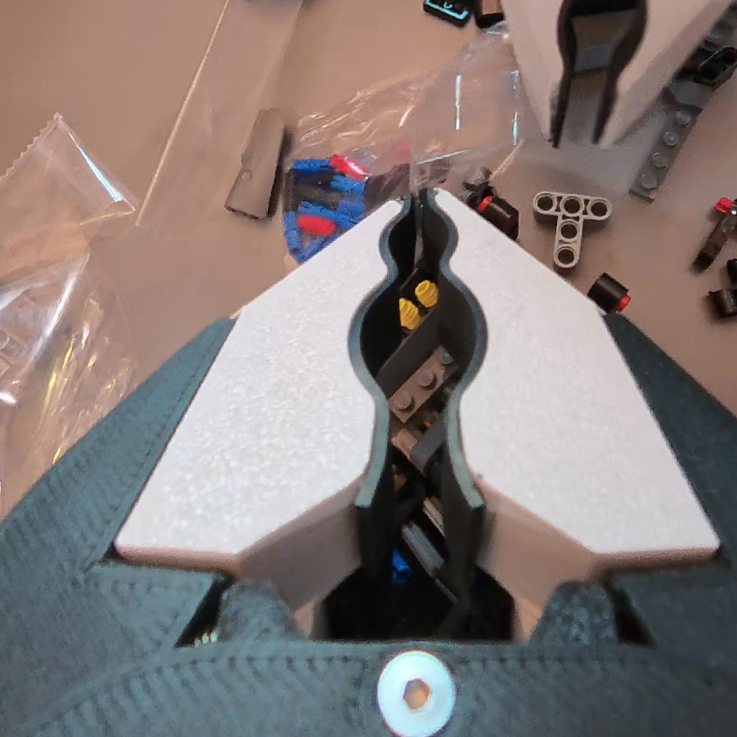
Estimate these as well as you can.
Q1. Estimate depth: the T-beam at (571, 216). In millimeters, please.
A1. 177 mm.

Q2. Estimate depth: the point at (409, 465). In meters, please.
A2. 0.169 m.

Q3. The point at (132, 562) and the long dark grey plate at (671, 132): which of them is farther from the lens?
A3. The long dark grey plate at (671, 132).

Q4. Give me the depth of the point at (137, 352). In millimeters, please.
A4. 213 mm.

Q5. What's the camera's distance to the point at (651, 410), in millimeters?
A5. 78 mm.

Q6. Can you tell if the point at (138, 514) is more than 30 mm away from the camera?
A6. Yes.

